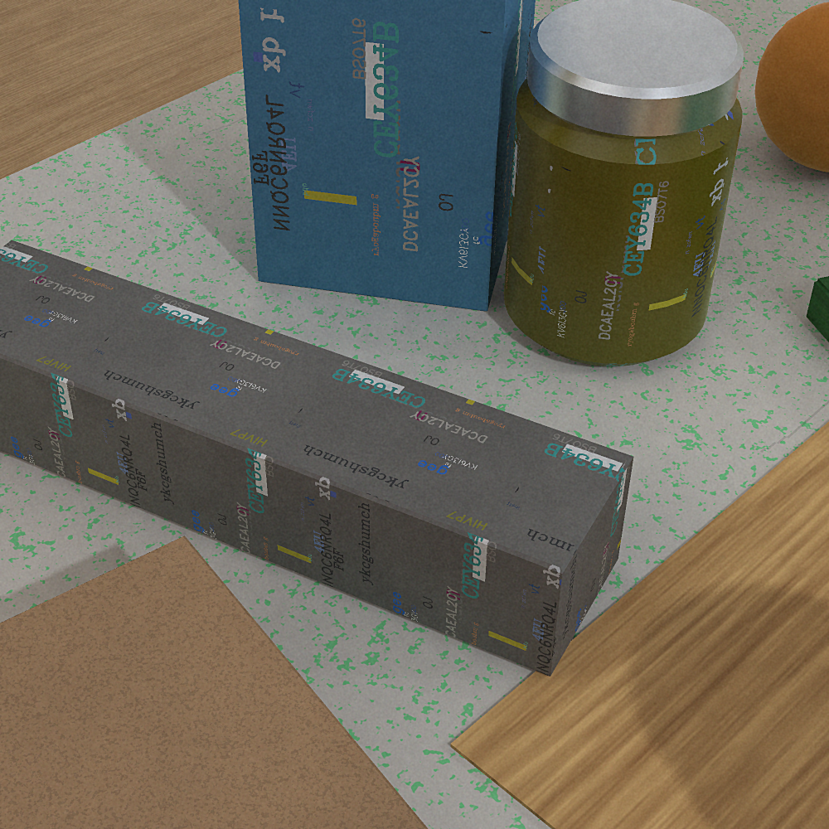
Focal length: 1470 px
Is the jar at pixel (621,177) at less than 40 inches from the camera? Yes or no?
Answer: Yes.
What's the z-distance of the box at pixel (309,457) from the camera? Use a full sentence.
Answer: Looking through the camera, the box at pixel (309,457) is about 13.9 inches away.
Find the depth of the spot at (453,464). Use a full sentence.
Answer: The depth of the spot at (453,464) is 13.8 inches.
Is the spot at (59,782) more remote from the camera than the spot at (214,449)? Yes or no?
Answer: No.
Checking: how far is the spot at (261,397) from my camera right now? Use a full sentence.
Answer: From the lens, the spot at (261,397) is about 14.5 inches away.
Estimate how far from the lens the spot at (556,157) is. Use a full sentence.
Answer: From the lens, the spot at (556,157) is about 15.6 inches away.
